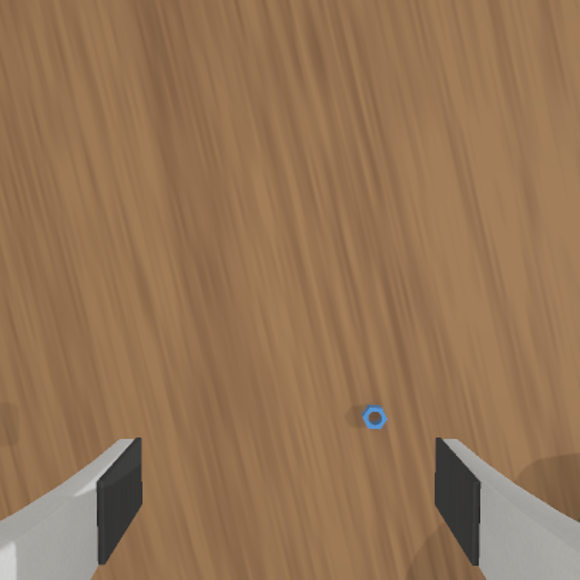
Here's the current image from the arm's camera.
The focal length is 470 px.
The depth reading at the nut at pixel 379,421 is 21 cm.
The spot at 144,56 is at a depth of 21 cm.
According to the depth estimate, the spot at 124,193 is 22 cm from the camera.
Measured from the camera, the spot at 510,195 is 21 cm away.
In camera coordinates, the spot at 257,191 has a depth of 22 cm.
